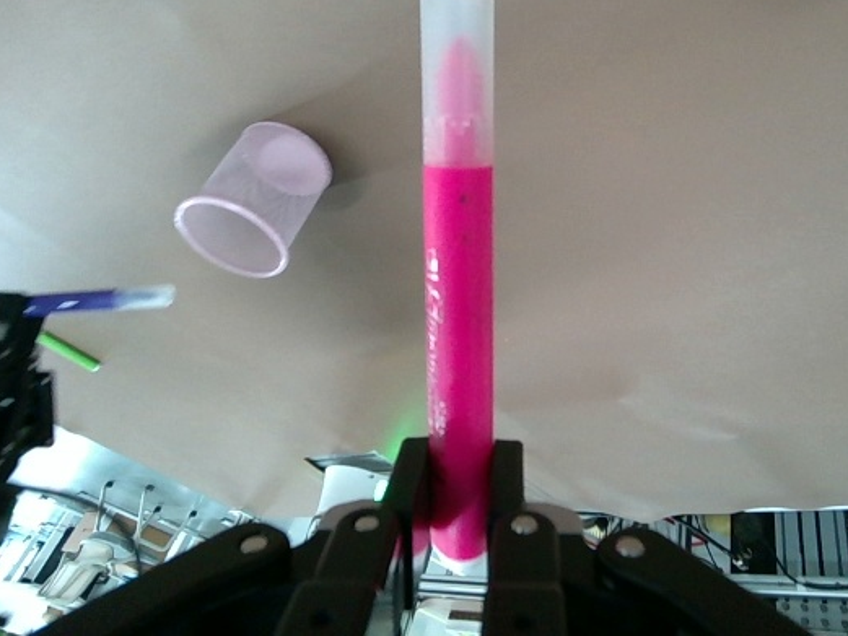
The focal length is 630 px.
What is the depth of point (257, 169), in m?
0.488
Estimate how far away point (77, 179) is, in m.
0.645
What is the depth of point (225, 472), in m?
1.340
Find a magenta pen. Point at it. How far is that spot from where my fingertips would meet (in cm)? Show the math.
Where the fingertips would meet: pixel (465, 477), depth ≈ 16.4 cm
Magenta pen: pixel (458, 18), depth ≈ 12.9 cm
Ahead = object depth - fingertip depth = 12.9 - 16.4 = -3.5 cm
Right of the fingertips ≈ 0.1 cm
Down from the fingertips ≈ -10.7 cm
Total distance = √(ahead² + right² + down²) = √((-3.5)² + 0.1² + (-10.7)²) = 11.3 cm
